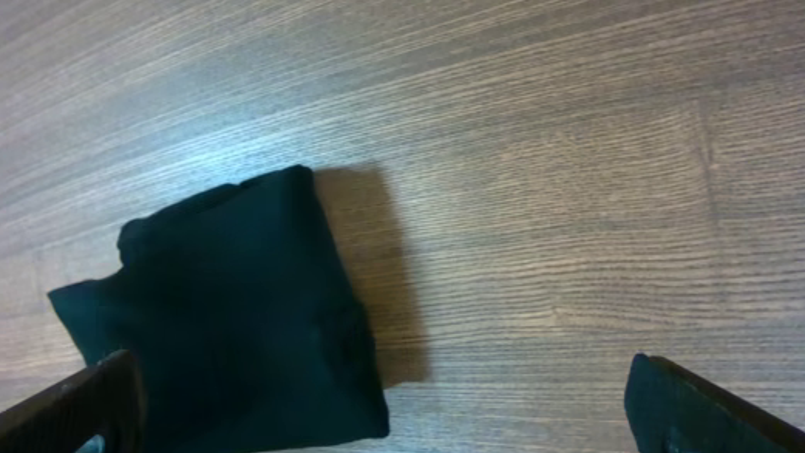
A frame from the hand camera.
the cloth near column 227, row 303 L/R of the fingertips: left
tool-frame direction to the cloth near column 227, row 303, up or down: down
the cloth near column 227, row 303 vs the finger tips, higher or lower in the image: higher
